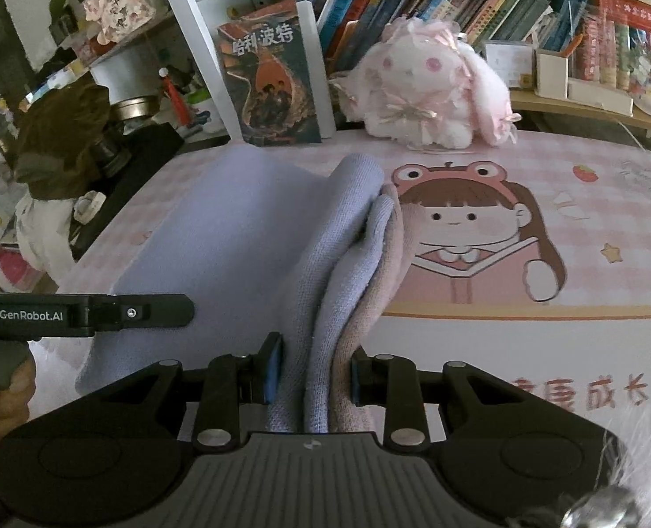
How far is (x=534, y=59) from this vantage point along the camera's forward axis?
36.0 cm

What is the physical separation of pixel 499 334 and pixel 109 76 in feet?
3.219

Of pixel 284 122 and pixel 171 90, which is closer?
pixel 284 122

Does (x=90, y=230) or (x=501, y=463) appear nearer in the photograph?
(x=501, y=463)

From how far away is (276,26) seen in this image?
15.08 inches

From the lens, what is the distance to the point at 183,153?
63.8 centimetres

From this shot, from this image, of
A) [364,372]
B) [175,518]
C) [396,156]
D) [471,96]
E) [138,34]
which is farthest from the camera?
[138,34]

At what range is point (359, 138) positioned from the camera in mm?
467

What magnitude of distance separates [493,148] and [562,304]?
9.68 inches

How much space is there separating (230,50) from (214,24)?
11.4 centimetres

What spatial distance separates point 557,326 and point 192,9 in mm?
635

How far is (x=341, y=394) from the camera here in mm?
100

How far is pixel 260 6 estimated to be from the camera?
1.907 ft

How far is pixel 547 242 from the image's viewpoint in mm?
259

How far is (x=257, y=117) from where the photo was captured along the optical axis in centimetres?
50.1

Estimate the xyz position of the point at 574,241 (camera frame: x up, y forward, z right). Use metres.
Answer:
(0.021, 0.250, 0.239)

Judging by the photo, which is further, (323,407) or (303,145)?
(303,145)

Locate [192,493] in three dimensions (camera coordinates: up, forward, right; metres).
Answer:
(-0.037, 0.040, -0.021)

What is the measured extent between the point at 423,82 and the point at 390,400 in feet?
1.265

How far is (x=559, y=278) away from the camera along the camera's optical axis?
0.760 feet

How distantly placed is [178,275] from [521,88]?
541 millimetres

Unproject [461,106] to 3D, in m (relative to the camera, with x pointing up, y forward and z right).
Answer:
(0.192, 0.347, 0.168)

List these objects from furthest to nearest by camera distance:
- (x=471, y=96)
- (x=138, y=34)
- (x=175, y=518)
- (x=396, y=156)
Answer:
1. (x=138, y=34)
2. (x=396, y=156)
3. (x=471, y=96)
4. (x=175, y=518)
